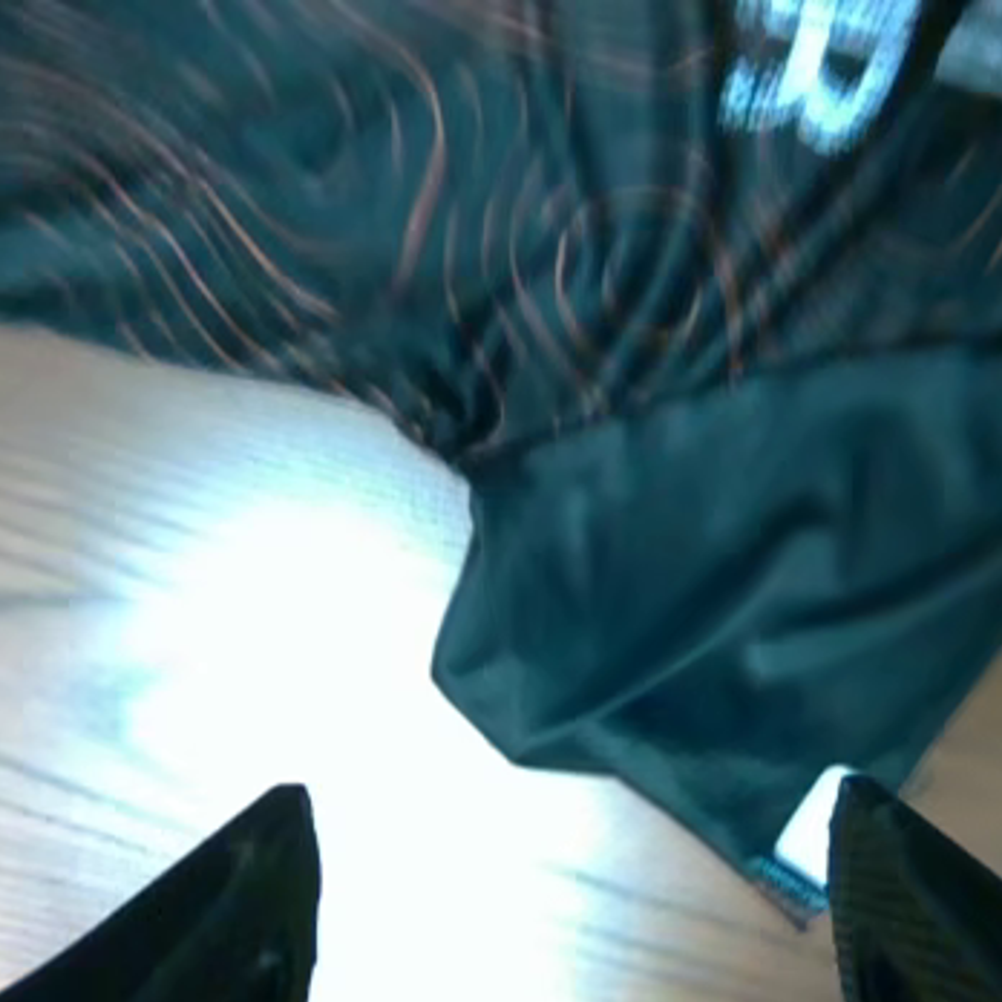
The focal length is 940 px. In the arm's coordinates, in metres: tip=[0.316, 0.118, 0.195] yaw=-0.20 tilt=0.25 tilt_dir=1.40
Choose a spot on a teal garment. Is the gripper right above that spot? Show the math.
Teal garment: at (790, 335)
Going straight down, the gripper lands at: (575, 510)
Gap right in the image ~ 0.064 m
Gap up in the image ~ 0.055 m
Image right, in the arm's axes = (cos(yaw), sin(yaw)) = (cos(-0.20), sin(-0.20)) = (0.980, -0.199)
Image up, in the arm's axes = (-sin(yaw), cos(yaw)) = (0.199, 0.980)
Move = gap right * image right + gap up * image up = 0.064 * (0.980, -0.199) + 0.055 * (0.199, 0.980) = (0.074, 0.041) m
New position = tip + move = (0.316, 0.118) + (0.074, 0.041) = (0.390, 0.159) m
Distance to move = sqrt(0.074**2 + 0.041**2) = 0.085 m
Lined up (within 0.02 m)? 0.085 >= 0.02, so no
